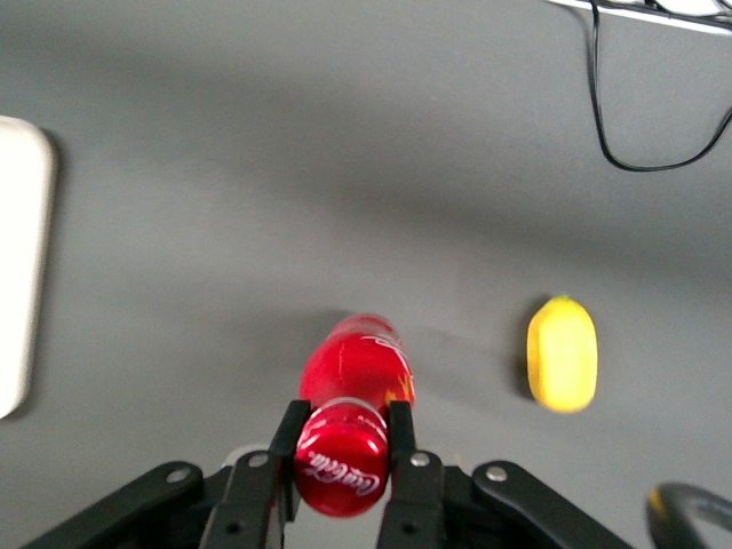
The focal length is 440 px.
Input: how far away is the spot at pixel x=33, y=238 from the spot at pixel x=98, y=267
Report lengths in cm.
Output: about 6.2 centimeters
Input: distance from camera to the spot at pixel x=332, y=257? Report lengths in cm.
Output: about 37.2 centimeters
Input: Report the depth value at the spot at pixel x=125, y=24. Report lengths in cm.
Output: about 37.0 centimeters
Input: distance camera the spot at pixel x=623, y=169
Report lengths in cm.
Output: about 36.0 centimeters
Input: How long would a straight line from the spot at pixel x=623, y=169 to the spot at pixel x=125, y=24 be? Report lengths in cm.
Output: about 43.6 centimeters
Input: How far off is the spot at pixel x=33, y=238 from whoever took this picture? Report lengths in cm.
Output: about 37.9 centimeters
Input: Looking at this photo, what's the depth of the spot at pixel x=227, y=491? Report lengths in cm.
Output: about 9.6 centimeters
